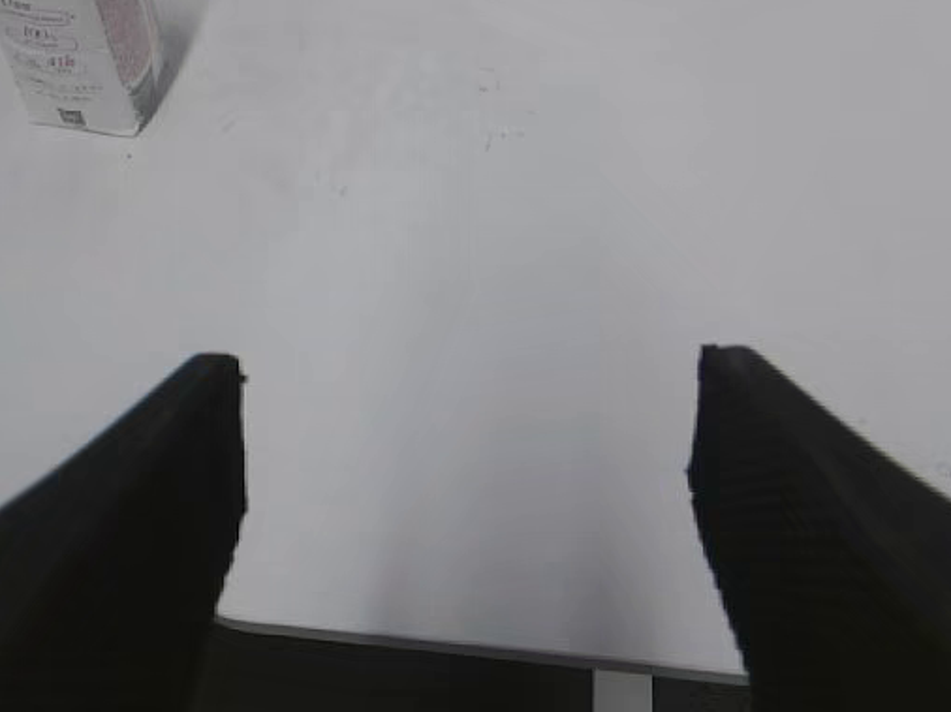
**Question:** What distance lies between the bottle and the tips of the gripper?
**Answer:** Approximately 33.6 cm.

